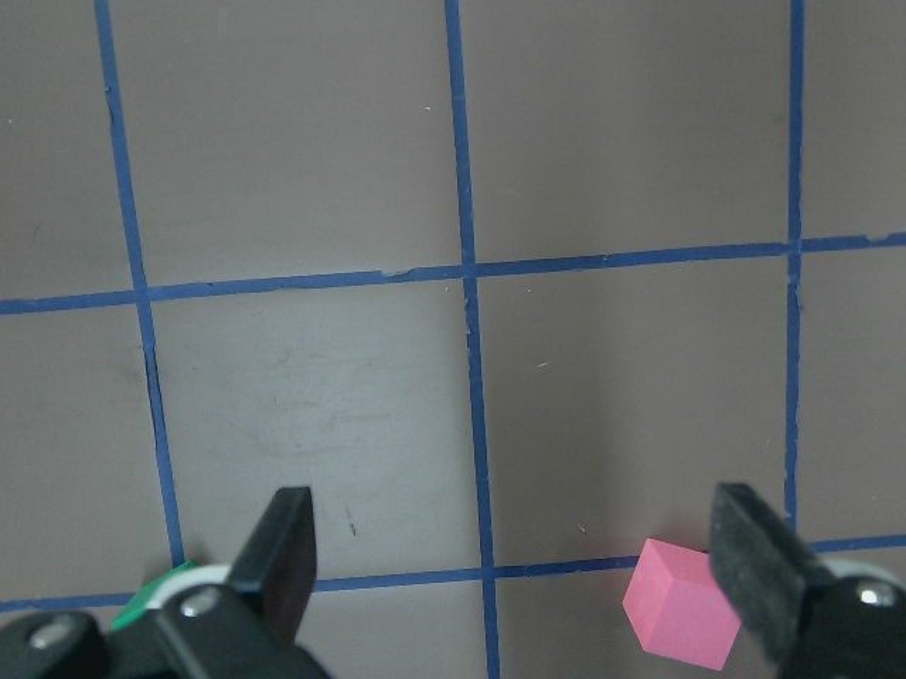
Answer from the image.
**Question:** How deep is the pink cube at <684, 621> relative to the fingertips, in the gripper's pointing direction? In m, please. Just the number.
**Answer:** 0.263

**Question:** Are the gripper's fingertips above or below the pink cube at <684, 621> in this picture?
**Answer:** above

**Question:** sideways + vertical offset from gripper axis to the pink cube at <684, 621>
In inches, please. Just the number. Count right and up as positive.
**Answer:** (5.3, -8.5)

